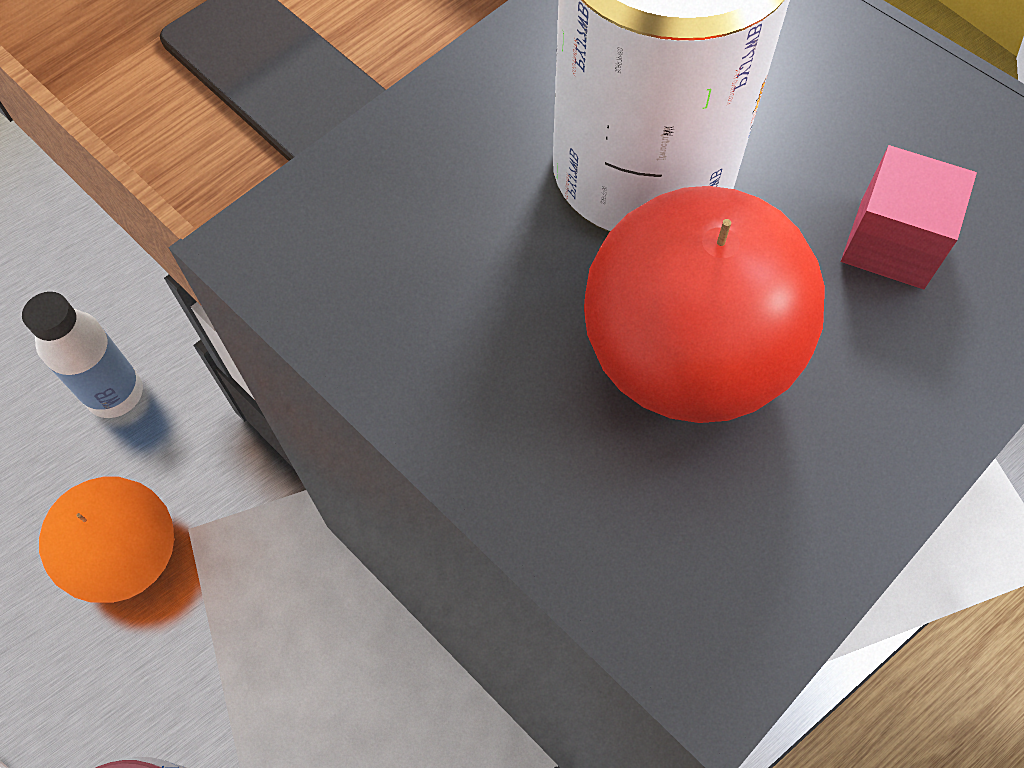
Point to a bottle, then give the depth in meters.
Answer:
(82, 355), 0.663 meters

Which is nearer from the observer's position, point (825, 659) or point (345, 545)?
point (825, 659)

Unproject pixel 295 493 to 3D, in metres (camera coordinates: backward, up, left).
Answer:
(-0.707, -0.079, 0.156)

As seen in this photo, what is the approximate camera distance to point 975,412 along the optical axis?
35.0 cm

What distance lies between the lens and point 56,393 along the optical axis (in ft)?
2.449

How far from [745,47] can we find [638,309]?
0.087 meters

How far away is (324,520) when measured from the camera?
26.61 inches

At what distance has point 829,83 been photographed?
0.420m

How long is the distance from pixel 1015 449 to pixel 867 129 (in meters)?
0.407

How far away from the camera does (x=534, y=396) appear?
1.164 ft

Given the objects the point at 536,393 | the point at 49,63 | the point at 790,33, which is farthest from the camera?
the point at 49,63

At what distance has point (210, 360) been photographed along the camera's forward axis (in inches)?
25.22

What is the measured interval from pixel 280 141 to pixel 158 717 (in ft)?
1.243

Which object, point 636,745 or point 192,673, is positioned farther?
point 192,673

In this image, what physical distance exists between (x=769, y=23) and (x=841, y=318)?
119 mm

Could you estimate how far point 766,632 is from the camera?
31.6 centimetres

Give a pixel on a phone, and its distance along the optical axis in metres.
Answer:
(270, 69), 0.565 metres

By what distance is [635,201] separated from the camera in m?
0.360

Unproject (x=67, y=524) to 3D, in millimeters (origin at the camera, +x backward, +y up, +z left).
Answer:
(-619, -89, 281)
